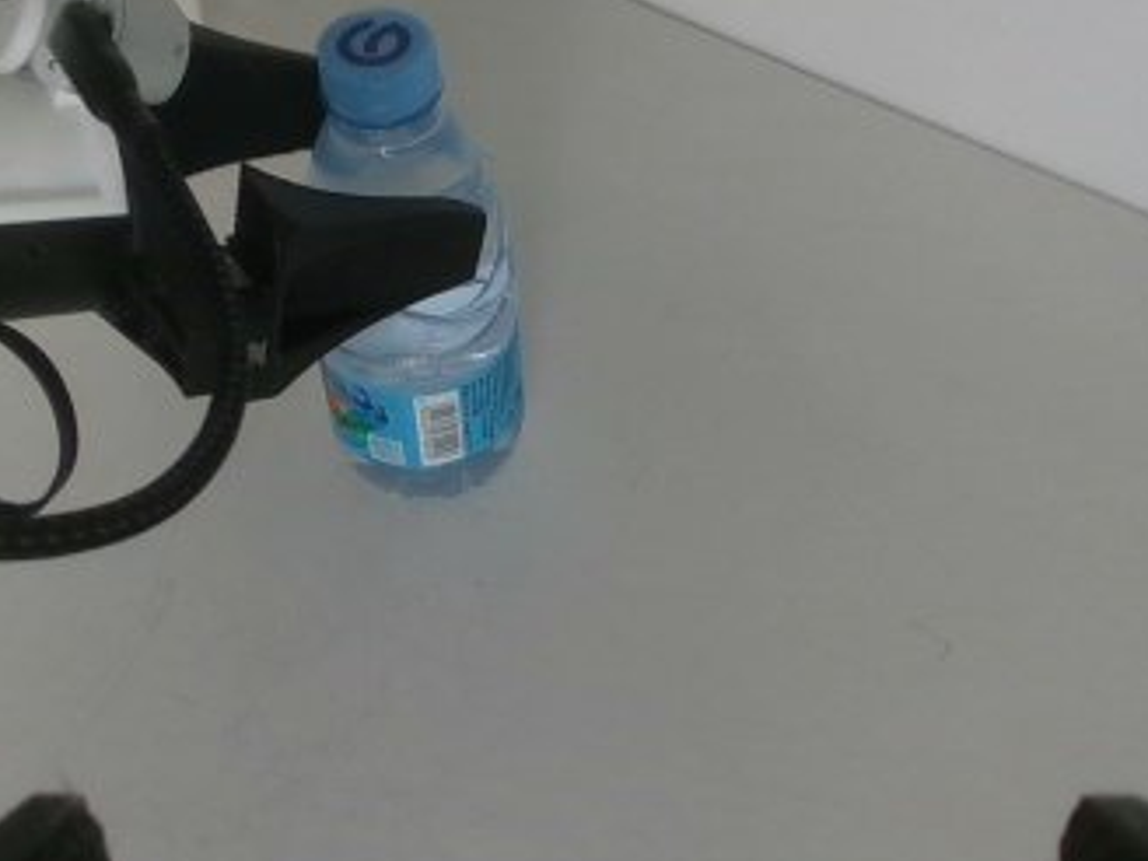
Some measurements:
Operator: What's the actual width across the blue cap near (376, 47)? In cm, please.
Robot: 2.9 centimeters
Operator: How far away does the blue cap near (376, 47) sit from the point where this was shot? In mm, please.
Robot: 412 millimeters
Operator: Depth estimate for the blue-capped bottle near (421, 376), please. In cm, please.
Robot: 47.4 centimeters
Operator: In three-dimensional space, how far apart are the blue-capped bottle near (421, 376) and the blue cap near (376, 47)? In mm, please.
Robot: 103 millimeters
